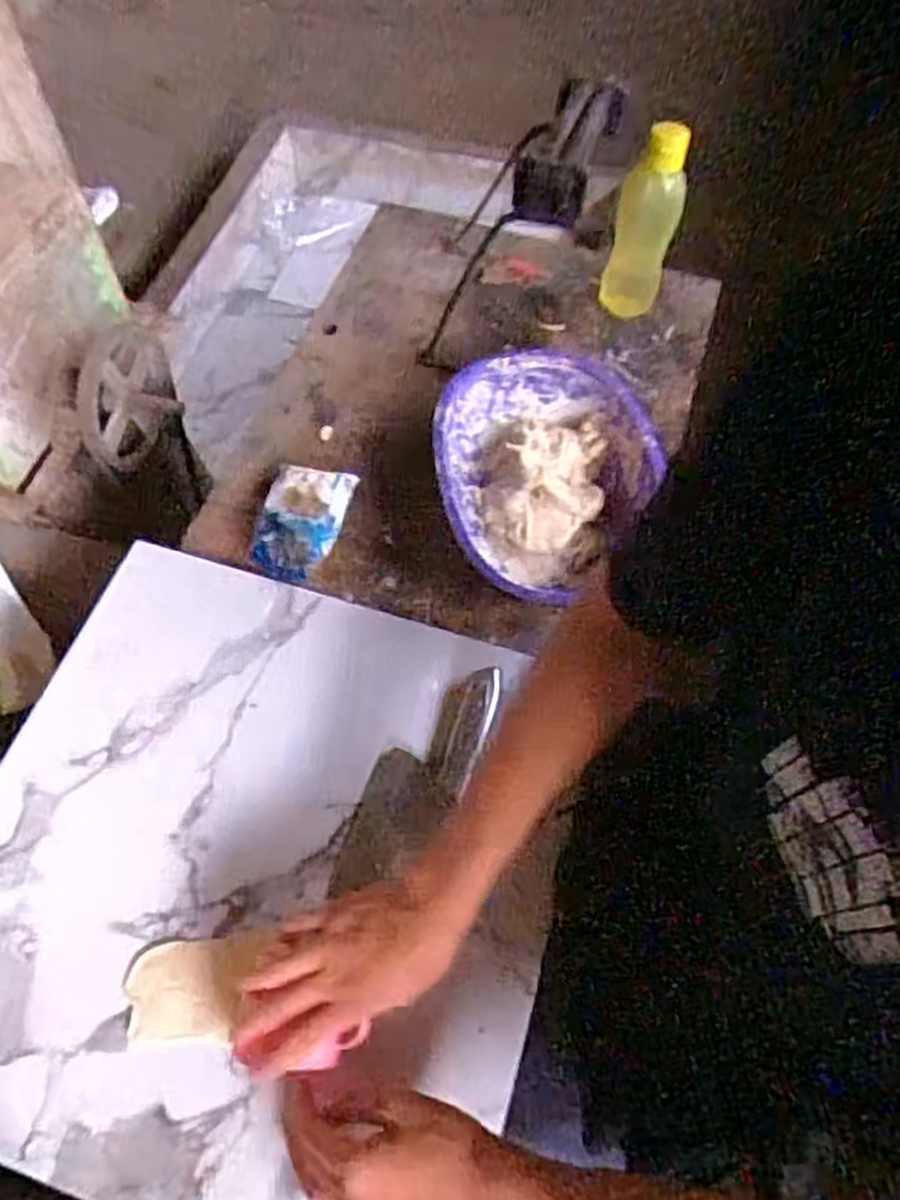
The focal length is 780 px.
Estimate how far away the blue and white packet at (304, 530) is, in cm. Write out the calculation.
Opposite edges: (319, 470), (278, 579)
Physical span ≈ 12.1 cm
Span in pixels = √((319 − 278)² + (579 − 470)²) = 116 px
Distance from the camera = focal length × physical span ÷ span in pixels = 780 × 12.1 ÷ 116 = 81.4 cm
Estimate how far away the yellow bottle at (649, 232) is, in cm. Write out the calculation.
Opposite edges: (672, 121), (622, 319)
Physical span ≈ 24.2 cm
Span in pixels = √((672 − 622)² + (319 − 121)²) = 204 px
Distance from the camera = focal length × physical span ÷ span in pixels = 780 × 24.2 ÷ 204 = 92.5 cm
